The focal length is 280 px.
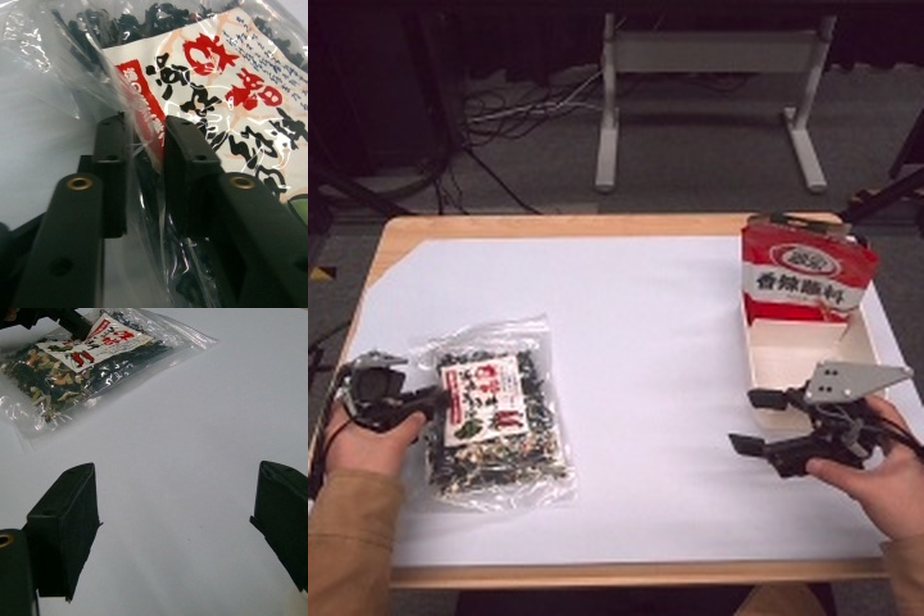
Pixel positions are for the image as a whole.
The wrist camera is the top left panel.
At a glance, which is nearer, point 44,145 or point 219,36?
point 44,145

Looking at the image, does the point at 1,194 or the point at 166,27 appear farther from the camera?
the point at 166,27

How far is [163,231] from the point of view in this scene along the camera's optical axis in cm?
9.1

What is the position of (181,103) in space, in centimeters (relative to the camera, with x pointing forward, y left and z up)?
(10.4, -1.0, 1.9)

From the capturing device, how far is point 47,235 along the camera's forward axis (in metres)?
0.053

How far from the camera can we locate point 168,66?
0.110m

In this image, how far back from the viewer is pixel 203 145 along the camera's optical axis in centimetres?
8.3

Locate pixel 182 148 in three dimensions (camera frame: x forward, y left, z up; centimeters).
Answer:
(8.1, -0.8, 0.2)

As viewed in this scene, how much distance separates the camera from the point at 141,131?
0.100 m

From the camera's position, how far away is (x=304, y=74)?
13.2 cm

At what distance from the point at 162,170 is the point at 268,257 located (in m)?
0.049

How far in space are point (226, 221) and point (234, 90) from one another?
0.067 m

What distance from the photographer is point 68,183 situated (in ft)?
0.225

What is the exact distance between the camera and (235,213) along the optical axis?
0.063m

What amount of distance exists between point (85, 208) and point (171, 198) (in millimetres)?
35

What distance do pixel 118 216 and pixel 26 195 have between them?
40 millimetres
